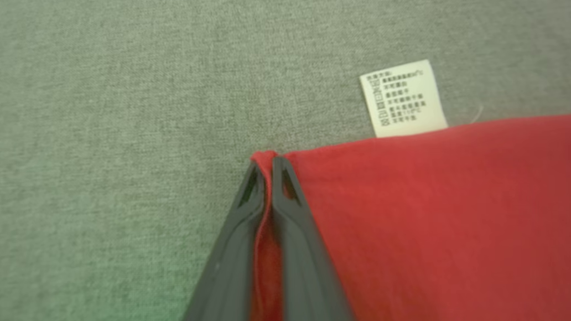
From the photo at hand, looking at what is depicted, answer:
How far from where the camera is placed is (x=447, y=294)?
81mm

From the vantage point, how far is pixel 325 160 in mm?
95

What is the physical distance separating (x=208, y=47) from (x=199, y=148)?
4.5 centimetres

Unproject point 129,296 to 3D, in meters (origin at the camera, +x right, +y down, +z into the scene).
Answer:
(-0.050, 0.044, 0.082)

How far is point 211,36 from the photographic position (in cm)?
11.1

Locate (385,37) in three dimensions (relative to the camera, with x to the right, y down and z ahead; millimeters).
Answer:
(42, -52, 113)

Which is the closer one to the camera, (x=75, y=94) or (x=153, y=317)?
(x=153, y=317)

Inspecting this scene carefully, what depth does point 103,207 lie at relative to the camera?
8.9 centimetres

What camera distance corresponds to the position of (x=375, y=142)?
0.318ft

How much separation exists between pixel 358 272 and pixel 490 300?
39 mm

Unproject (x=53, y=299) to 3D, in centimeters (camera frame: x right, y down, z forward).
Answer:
(-7.7, 4.7, 8.1)

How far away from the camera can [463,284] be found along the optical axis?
8.3 cm

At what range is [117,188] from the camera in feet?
0.299

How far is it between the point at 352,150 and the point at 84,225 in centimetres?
9.8

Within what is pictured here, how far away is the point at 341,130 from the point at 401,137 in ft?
0.069

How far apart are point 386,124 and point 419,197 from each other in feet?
0.093

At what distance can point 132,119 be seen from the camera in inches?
3.88

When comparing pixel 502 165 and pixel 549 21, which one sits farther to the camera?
pixel 549 21

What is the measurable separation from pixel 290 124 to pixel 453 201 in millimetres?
61

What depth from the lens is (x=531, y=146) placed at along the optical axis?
0.320ft
